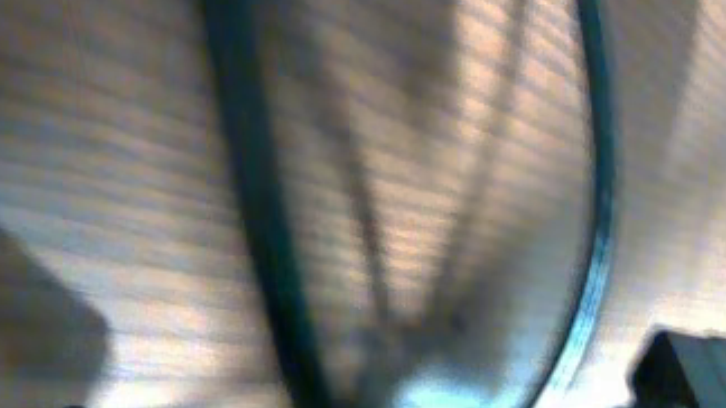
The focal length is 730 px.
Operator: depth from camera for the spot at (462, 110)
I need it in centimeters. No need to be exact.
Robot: approximately 13 centimeters
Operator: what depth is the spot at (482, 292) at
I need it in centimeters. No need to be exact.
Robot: approximately 16 centimeters
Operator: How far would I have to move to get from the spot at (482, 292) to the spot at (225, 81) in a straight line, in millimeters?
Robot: approximately 90 millimeters
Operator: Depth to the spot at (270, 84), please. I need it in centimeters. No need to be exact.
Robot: approximately 10 centimeters
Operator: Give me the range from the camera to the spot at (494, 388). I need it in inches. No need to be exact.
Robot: approximately 8 inches
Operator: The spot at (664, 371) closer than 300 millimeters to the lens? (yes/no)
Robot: yes
